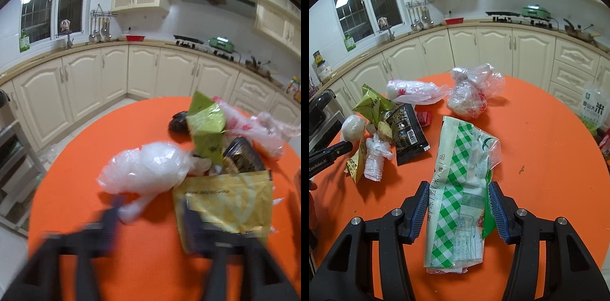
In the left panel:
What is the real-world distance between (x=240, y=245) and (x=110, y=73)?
5.153 feet

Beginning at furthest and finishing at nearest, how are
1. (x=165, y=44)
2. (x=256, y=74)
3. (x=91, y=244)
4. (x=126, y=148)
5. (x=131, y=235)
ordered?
(x=165, y=44) → (x=256, y=74) → (x=126, y=148) → (x=131, y=235) → (x=91, y=244)

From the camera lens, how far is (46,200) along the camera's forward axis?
0.153 m

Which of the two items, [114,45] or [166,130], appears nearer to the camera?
[166,130]

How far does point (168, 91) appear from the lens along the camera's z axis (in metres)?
1.555

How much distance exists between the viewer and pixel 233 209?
140mm

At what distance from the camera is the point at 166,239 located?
0.139 meters

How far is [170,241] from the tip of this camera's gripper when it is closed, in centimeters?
6.2

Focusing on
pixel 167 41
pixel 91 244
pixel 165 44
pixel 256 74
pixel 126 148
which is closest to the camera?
pixel 91 244

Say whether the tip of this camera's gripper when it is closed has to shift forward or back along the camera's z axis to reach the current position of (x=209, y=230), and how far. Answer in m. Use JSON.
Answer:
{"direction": "back", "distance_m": 0.059}

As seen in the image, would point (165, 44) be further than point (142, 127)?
Yes

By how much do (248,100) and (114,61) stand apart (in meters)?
1.365

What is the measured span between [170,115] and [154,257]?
274mm

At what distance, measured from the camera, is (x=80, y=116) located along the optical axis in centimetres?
123.6

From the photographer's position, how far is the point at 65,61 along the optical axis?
2.702 feet

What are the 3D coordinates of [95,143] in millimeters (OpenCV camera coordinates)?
(-91, -12, 233)

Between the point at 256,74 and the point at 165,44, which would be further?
the point at 165,44

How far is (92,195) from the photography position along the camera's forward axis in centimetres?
16.9

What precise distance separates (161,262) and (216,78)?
1.475 m

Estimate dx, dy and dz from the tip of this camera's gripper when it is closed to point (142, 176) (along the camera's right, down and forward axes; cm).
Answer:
(-0.9, -1.6, 1.6)

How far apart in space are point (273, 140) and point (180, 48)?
1376 millimetres

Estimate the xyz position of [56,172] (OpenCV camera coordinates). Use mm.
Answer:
(-140, 31, 186)

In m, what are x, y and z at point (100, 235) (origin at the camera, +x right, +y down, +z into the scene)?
(-0.027, 0.046, 0.068)

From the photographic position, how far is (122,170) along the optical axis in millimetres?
149

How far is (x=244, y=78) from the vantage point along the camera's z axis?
1.032 metres

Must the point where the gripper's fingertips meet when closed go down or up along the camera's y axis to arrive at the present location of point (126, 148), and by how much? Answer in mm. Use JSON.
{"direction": "up", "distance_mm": 46}

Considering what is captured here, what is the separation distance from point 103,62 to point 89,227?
145.7 cm
